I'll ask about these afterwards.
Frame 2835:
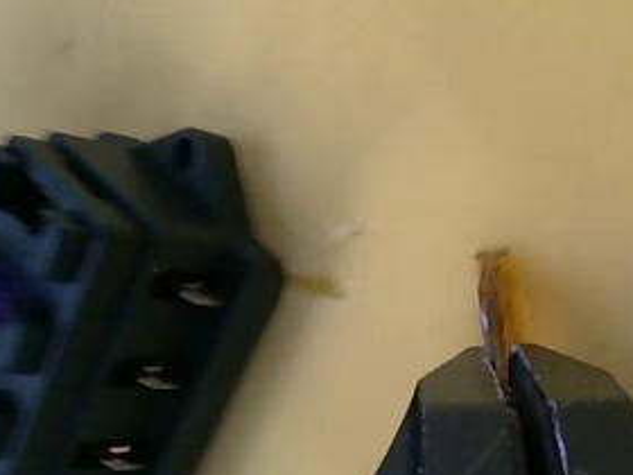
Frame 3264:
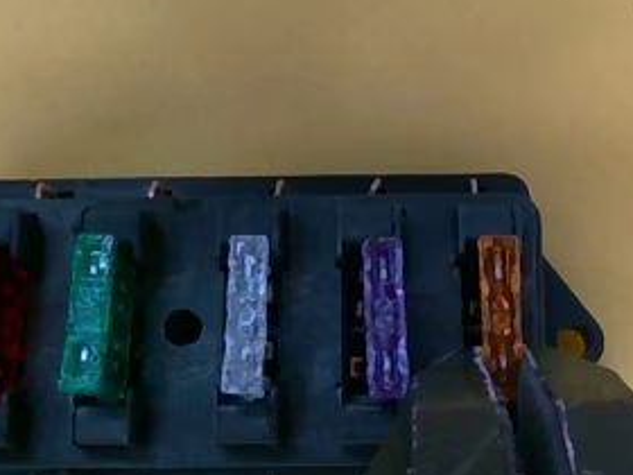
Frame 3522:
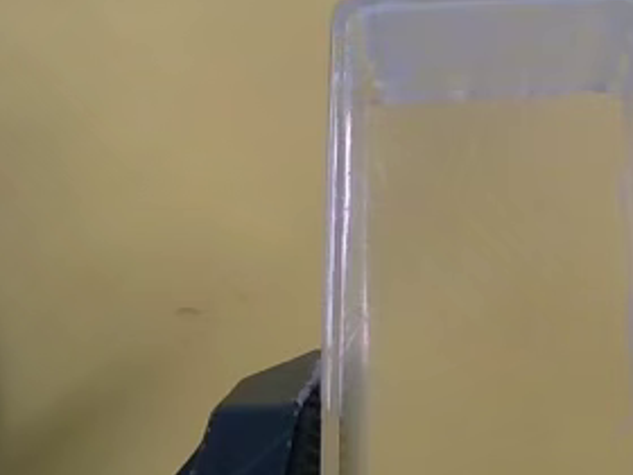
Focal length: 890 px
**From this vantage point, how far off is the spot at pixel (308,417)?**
7.9 cm

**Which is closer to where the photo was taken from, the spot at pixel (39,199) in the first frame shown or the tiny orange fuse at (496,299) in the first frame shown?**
the tiny orange fuse at (496,299) in the first frame shown

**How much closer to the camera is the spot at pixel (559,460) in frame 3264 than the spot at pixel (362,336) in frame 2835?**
5.5 cm

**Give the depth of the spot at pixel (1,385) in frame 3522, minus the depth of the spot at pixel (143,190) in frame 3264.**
12.1 cm

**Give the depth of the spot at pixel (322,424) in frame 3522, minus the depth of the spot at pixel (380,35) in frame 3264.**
-6.6 cm

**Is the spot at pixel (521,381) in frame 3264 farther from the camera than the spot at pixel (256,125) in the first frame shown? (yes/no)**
no

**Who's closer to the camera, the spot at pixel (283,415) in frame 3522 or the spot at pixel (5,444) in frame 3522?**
the spot at pixel (283,415) in frame 3522

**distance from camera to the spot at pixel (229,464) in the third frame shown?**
7.1 cm

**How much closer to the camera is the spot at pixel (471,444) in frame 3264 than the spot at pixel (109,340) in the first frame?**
5.8 cm

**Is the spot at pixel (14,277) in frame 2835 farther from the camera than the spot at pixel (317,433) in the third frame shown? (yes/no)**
yes

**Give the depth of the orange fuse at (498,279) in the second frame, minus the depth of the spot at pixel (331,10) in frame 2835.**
-3.0 cm

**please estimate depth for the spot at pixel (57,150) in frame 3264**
14.9 cm

